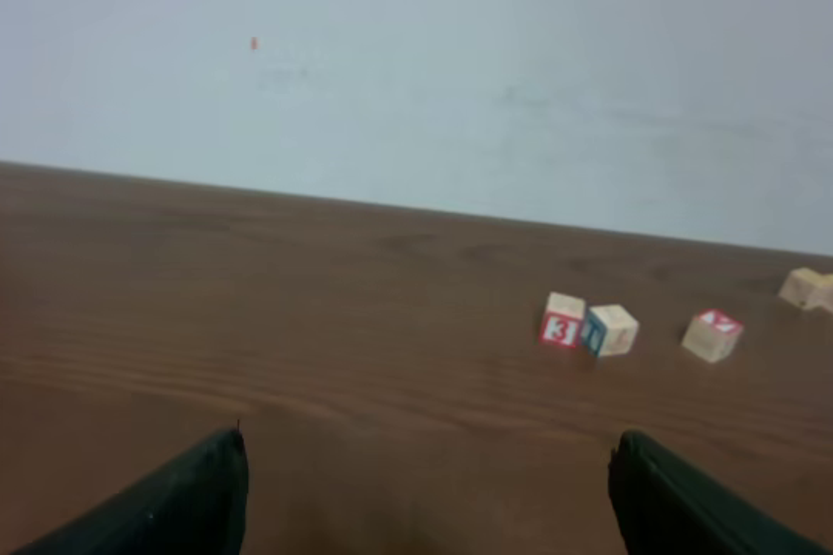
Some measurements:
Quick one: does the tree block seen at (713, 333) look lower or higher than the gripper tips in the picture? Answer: Higher
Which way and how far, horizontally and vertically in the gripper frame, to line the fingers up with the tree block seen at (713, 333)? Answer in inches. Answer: Right 9.1 inches, down 5.7 inches
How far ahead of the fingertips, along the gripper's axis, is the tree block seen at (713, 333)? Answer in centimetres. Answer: 27.3 centimetres
